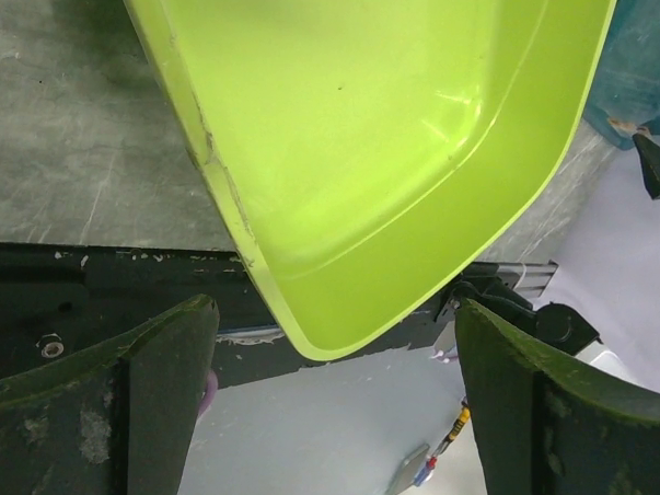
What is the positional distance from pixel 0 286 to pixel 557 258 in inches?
32.46

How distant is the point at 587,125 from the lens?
1.914 ft

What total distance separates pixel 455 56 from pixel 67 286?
293 mm

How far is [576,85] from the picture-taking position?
1.086ft

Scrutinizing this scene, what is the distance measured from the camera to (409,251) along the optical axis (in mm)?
358

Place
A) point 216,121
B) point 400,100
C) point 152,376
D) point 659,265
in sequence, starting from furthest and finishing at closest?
1. point 659,265
2. point 400,100
3. point 216,121
4. point 152,376

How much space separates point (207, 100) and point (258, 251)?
9.0cm

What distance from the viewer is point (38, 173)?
21.0 centimetres

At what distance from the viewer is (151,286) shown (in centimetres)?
27.9

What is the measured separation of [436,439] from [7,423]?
0.971 m

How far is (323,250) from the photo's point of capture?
350 mm

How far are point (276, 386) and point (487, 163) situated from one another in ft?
0.876

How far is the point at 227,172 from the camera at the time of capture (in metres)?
0.170

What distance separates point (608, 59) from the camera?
51.2 cm

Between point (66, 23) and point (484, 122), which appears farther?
point (484, 122)

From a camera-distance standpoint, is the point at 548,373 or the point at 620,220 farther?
the point at 620,220

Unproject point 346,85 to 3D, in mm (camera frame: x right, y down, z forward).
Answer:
(11, -99, 290)

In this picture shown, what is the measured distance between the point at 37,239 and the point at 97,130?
59 mm

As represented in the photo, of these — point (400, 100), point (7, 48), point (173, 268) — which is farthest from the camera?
point (400, 100)

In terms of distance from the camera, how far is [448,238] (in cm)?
36.3

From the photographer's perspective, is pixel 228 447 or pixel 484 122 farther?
pixel 228 447

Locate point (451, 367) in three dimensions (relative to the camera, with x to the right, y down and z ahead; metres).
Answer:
(0.193, 0.189, 0.736)

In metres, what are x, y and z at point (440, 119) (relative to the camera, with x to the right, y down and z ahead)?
(0.089, -0.102, 0.373)
